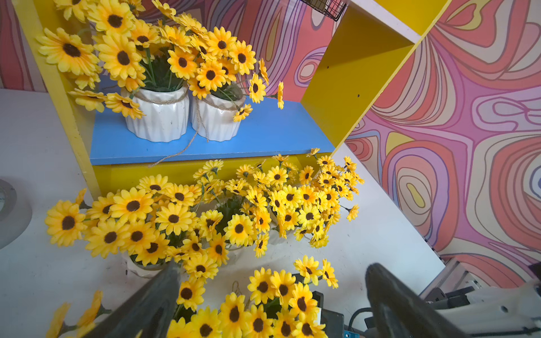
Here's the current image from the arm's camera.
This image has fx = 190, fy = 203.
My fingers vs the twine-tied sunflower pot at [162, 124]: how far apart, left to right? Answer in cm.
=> left: 16.2 cm
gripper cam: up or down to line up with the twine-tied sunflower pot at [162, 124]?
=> up
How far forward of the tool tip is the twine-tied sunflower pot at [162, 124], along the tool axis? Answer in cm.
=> 21.3 cm
